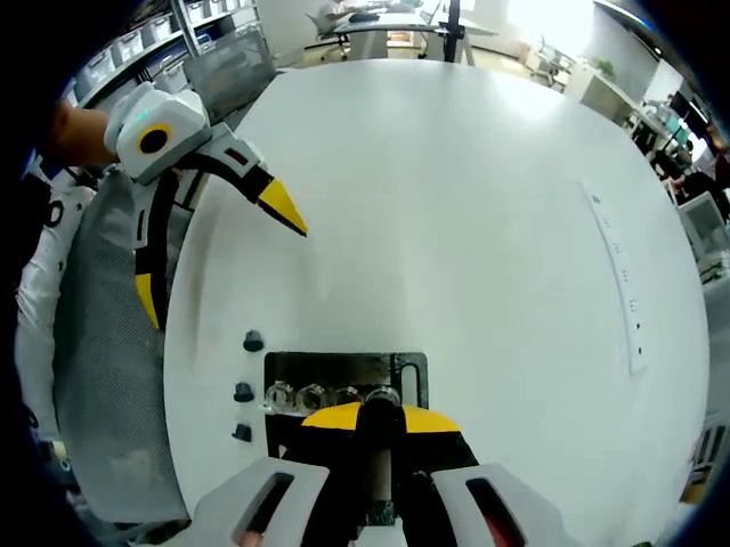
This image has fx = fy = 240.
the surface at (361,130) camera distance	28.8 cm
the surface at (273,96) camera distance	35.8 cm
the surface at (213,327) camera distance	20.9 cm
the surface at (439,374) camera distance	18.9 cm
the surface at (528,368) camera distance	18.4 cm
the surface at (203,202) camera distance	26.6 cm
